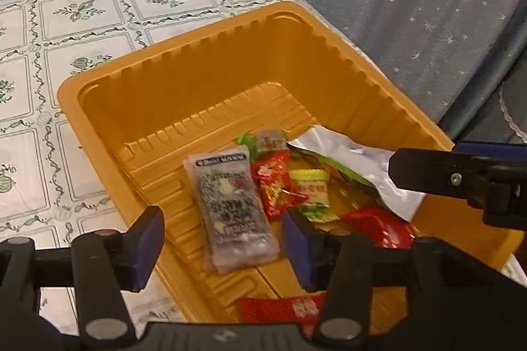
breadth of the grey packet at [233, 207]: 1.6 inches
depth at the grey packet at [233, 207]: 10.0 inches
